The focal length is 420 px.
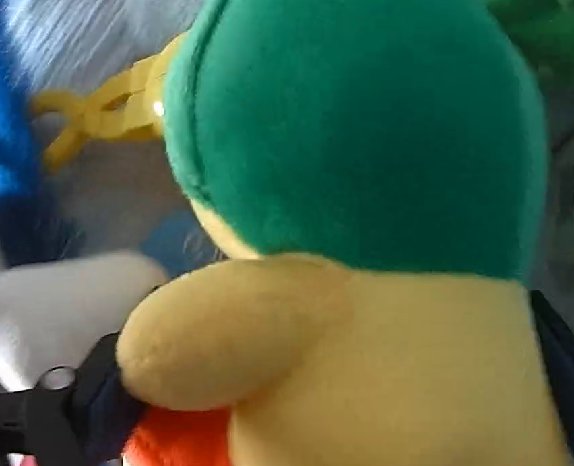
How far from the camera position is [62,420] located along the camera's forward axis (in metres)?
0.066

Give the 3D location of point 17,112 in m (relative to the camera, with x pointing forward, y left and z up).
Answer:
(0.157, 0.128, 0.050)

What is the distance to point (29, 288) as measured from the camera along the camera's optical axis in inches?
4.15

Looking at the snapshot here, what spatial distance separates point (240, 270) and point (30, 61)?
24.8 centimetres

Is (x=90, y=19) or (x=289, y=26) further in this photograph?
(x=90, y=19)

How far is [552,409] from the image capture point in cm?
6.9

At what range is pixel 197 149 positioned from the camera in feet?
0.264

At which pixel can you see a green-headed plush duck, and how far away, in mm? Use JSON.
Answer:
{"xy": [352, 179], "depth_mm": 76}

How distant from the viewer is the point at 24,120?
15.9 cm

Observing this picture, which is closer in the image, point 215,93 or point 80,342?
point 215,93

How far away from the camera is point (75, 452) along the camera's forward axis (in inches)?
2.31

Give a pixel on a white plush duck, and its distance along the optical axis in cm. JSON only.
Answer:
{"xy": [8, 300], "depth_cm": 10.1}

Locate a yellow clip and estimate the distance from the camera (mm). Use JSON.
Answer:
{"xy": [102, 112], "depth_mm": 165}

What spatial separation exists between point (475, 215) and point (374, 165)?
2.3 centimetres

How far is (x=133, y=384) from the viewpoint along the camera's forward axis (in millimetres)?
75

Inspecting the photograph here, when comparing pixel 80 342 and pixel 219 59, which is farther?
pixel 80 342

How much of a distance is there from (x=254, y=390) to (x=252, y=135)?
4.8 centimetres

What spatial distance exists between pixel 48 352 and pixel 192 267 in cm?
7.0

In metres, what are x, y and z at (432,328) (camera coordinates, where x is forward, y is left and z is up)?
(0.068, -0.025, -0.017)

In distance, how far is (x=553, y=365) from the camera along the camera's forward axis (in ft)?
0.251
